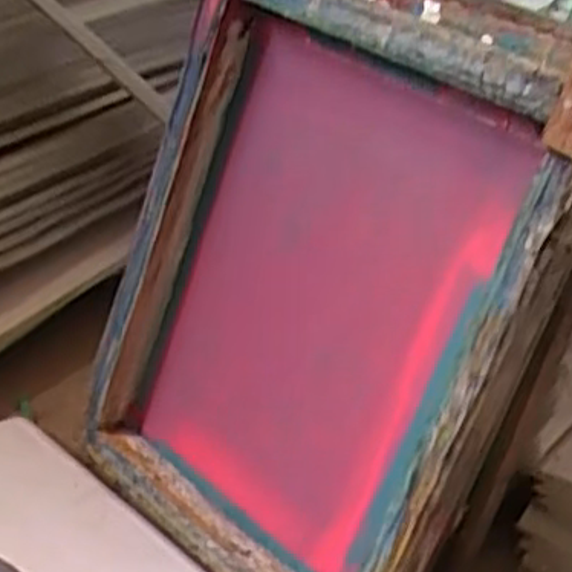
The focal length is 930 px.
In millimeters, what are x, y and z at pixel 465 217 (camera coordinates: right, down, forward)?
(122, -46, 627)

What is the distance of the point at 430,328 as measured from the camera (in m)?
0.65

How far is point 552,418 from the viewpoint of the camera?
76.3cm

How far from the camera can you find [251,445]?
0.81 metres

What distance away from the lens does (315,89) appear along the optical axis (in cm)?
70.3

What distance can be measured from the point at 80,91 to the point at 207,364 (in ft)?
1.27

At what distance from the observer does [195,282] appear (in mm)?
788

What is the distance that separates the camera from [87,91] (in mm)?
1011

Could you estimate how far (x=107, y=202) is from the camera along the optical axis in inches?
41.20

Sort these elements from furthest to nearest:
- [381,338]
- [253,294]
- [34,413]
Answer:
[34,413] > [253,294] > [381,338]

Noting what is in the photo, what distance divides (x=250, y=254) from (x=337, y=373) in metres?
0.12

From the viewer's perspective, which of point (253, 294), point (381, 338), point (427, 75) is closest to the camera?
point (427, 75)

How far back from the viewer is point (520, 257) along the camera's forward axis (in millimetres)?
561

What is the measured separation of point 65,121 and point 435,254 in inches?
20.75

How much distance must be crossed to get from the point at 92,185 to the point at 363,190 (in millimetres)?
412

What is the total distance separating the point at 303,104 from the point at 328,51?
0.179 ft

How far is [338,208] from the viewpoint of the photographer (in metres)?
0.73

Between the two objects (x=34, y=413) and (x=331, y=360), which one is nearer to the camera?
(x=331, y=360)

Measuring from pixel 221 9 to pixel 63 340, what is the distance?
40.3cm

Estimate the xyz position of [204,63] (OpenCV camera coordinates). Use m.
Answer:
(-0.062, -0.169, 0.719)

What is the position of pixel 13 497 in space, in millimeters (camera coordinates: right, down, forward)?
(-222, 173, 754)

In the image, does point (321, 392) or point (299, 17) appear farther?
point (321, 392)
